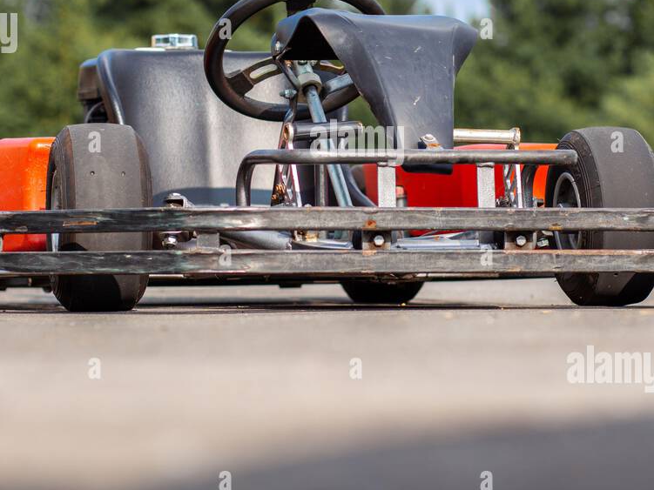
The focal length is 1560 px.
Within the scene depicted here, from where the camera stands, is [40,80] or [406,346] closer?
[406,346]

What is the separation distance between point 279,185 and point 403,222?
1.02 metres

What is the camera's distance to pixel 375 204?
8.68 m

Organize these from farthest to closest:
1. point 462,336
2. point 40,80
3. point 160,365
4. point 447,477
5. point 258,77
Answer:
point 40,80 > point 258,77 > point 462,336 > point 160,365 > point 447,477

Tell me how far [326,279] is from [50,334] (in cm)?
222

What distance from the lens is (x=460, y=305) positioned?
28.8 ft

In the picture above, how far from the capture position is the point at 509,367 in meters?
4.76

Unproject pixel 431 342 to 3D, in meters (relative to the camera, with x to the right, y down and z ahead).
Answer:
(0.38, 0.35, 5.62)

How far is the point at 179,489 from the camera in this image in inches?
118

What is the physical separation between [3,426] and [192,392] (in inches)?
24.7

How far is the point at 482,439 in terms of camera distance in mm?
3518

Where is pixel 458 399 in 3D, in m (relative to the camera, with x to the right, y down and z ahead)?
(0.34, 0.40, 4.08)

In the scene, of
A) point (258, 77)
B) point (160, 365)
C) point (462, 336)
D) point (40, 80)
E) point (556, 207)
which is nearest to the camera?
point (160, 365)

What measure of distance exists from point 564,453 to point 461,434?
0.28 m

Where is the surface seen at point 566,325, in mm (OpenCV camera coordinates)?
(976, 326, 6363)

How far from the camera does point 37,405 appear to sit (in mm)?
4034

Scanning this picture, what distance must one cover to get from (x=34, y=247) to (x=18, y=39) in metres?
42.5

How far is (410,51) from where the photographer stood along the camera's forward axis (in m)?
7.35

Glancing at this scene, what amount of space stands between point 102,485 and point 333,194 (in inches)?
184

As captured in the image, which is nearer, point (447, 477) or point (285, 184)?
point (447, 477)

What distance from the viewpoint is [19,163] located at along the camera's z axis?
8061 mm

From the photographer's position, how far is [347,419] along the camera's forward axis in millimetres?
3726
